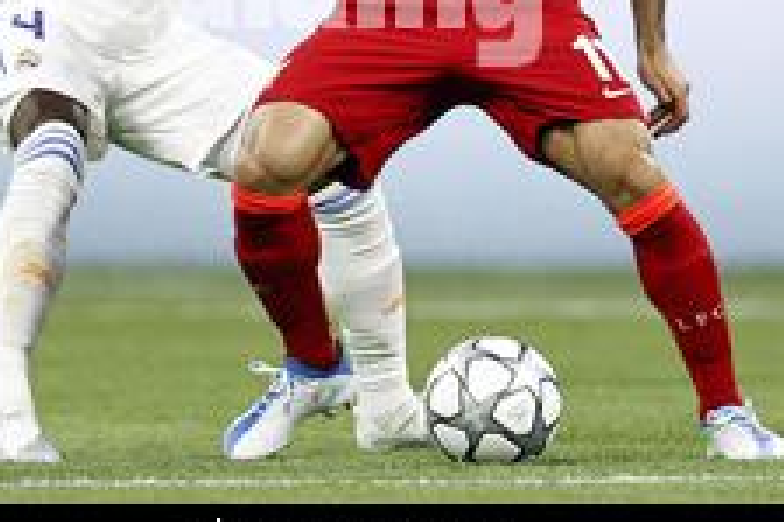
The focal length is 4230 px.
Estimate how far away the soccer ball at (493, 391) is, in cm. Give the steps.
Opposite edges: (422, 400), (564, 401)
Physical size ≈ 31.5 cm
Size in pixels = √((564 − 422)² + (401 − 400)²) = 142 px
Distance = focal length × physical size ÷ size in pixels = 4230 × 31.5 ÷ 142 = 938.3 cm
